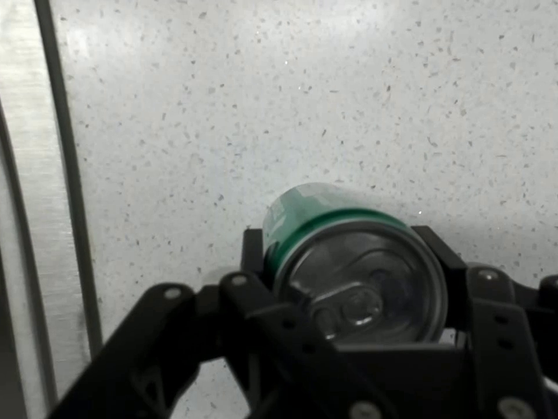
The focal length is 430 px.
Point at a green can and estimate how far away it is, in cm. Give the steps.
Position in the image: (351, 265)
Edge pixels: (265, 264), (437, 261)
Span in pixels = √((437 − 265)² + (264 − 261)²) = 172 px
Actual span ≈ 5.5 cm
Depth = focal length × actual span / span in pixels = 430 × 5.5 / 172 = 13.8 cm
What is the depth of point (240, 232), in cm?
22.6
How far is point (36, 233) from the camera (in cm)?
21.9
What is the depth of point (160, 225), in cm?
22.4
